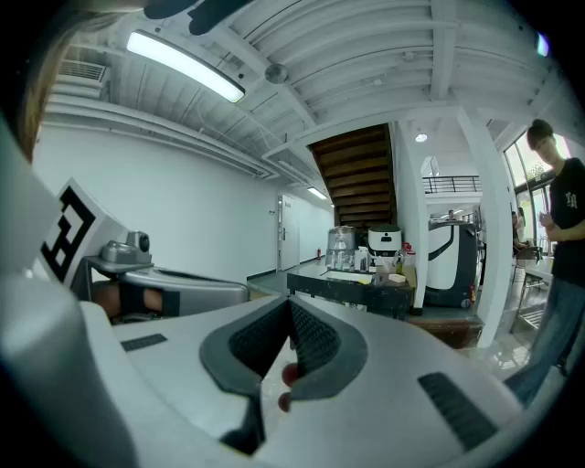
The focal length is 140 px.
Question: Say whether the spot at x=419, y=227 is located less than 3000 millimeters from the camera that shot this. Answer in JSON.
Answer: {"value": true}

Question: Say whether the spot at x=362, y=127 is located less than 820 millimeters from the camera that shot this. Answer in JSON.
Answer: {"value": false}

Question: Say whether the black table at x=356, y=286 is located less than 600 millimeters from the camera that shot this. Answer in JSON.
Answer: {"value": false}

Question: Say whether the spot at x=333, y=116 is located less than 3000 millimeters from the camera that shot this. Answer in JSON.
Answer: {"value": true}

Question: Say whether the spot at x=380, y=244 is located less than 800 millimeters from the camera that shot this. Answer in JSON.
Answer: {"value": false}

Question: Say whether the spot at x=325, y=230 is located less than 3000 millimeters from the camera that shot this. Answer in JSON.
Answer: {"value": false}

